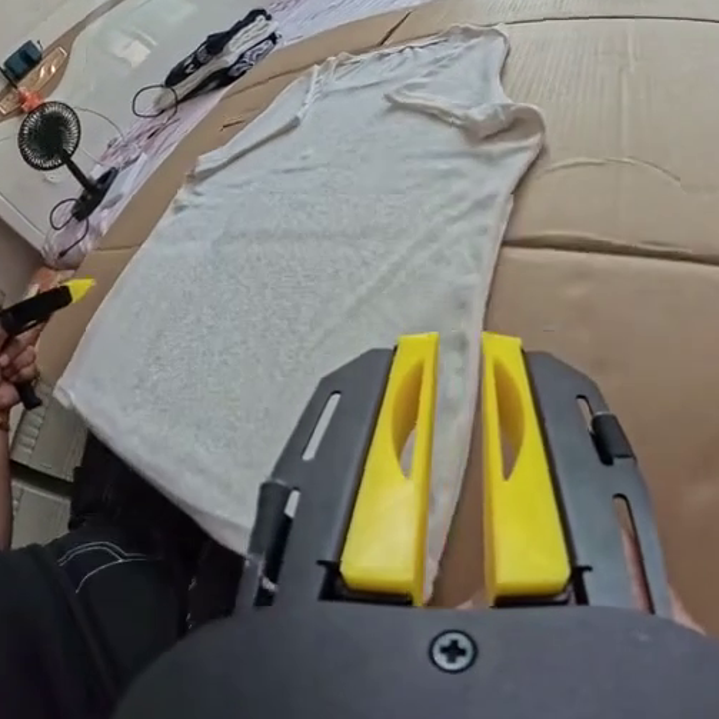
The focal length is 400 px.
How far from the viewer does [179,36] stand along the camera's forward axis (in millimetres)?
1778

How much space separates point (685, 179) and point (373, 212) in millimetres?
376

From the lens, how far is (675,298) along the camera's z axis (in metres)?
0.272

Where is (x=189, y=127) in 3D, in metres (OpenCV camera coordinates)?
(-0.647, -0.799, 1.264)

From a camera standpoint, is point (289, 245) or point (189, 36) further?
point (189, 36)

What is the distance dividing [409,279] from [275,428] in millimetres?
206

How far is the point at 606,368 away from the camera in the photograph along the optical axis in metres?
0.281

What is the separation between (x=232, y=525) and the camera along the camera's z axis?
38.5 centimetres

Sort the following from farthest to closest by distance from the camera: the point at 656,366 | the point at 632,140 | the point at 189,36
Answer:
the point at 189,36
the point at 632,140
the point at 656,366

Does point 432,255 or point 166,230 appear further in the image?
point 166,230

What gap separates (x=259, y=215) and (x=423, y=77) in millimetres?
392

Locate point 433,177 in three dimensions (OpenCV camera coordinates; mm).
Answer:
(87, -231, 474)

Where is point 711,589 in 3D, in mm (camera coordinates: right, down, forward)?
(228, 166, 177)

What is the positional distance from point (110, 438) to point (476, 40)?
38.14 inches

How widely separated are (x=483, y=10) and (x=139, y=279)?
1012mm

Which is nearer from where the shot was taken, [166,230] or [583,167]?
[583,167]

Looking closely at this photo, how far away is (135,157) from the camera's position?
4.520 ft

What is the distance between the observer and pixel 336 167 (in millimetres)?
589

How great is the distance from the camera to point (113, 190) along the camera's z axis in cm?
128.5

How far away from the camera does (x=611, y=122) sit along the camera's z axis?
1.294ft

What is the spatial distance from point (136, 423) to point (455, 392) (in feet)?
1.528

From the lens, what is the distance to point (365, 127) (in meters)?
0.619

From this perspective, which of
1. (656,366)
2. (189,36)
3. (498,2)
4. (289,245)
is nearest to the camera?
(656,366)
